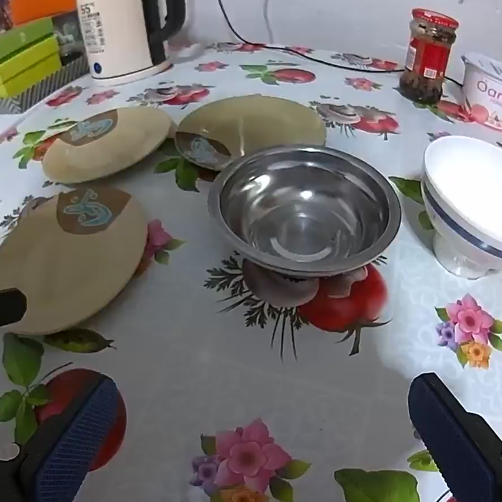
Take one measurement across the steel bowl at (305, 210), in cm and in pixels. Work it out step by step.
Real span ≈ 12.7 cm
Opposite edges: (209, 211), (401, 211)
Apparent span = 401 − 209 = 192 px
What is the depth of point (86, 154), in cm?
33.6
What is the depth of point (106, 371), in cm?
19.7
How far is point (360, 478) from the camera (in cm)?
15.7
